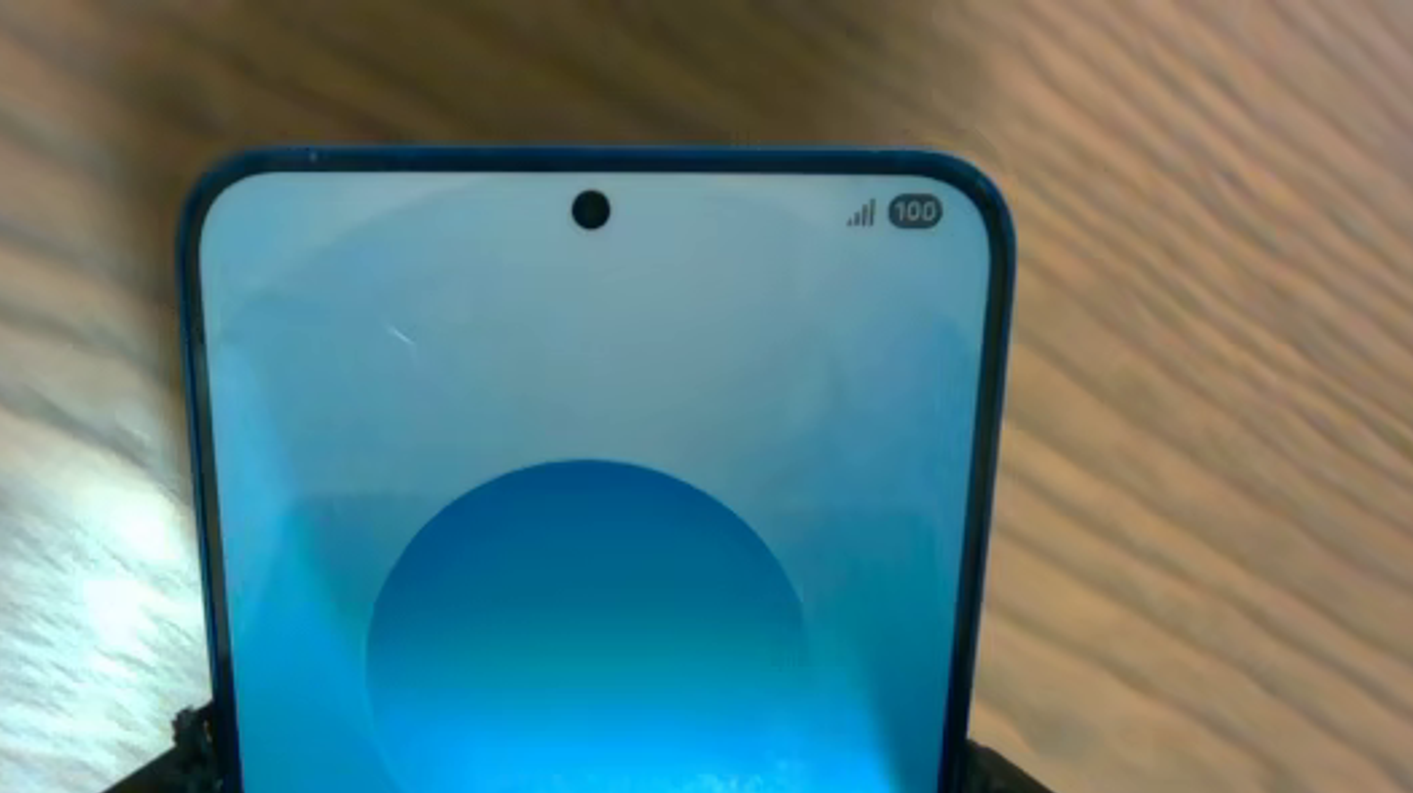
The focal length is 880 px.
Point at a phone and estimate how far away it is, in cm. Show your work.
Pixel: (597, 377)
Edges: (202, 557), (984, 557)
Span in pixels = 984 - 202 = 782 px
Actual span ~ 7.4 cm
Distance = focal length * actual span / span in pixels = 880 * 7.4 / 782 = 8.3 cm
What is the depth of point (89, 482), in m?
0.123
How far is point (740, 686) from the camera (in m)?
0.085
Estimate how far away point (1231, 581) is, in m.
0.195
